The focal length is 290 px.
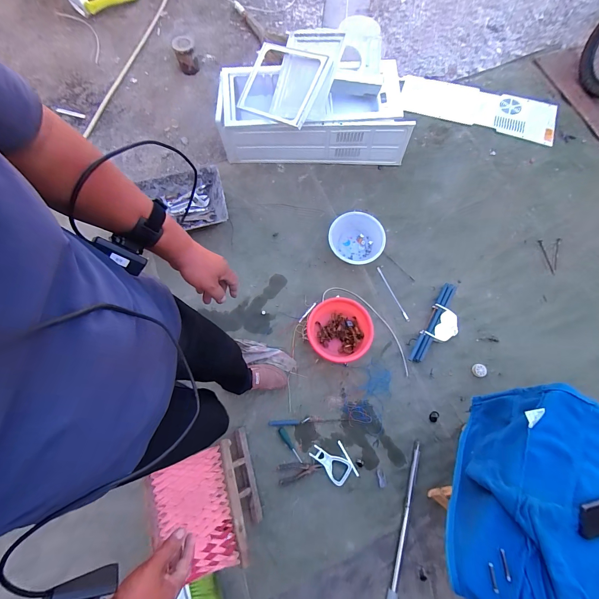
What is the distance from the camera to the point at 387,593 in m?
0.978

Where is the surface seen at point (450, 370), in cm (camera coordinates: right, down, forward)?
(61.5, 29.0, 118.1)

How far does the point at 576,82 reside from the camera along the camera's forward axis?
1387mm

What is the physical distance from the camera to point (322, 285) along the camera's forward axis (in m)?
1.333

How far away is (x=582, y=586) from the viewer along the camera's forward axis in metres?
0.576

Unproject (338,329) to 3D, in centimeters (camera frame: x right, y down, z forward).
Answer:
(16.3, 12.6, 122.4)

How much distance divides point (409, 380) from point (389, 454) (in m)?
0.291

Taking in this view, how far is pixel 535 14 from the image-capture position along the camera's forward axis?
1513 mm

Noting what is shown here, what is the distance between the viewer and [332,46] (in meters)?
1.210

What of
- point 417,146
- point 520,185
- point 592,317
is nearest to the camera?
point 592,317

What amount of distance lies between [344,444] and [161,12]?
291.5 cm

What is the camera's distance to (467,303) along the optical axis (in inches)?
49.52

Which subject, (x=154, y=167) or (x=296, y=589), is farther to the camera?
(x=154, y=167)

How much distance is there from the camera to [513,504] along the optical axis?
613mm

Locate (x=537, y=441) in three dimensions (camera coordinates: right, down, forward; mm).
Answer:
(545, 325, 663)

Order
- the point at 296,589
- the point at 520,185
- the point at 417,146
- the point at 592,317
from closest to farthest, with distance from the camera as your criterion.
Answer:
the point at 296,589 → the point at 592,317 → the point at 520,185 → the point at 417,146

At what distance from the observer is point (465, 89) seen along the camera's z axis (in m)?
1.503

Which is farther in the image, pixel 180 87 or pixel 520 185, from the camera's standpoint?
pixel 180 87

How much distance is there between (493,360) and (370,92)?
1.267 meters

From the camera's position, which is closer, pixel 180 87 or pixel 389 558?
pixel 389 558

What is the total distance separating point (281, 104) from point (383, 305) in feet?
3.658

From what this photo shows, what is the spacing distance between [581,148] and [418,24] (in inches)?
43.69

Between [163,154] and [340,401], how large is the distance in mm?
1619
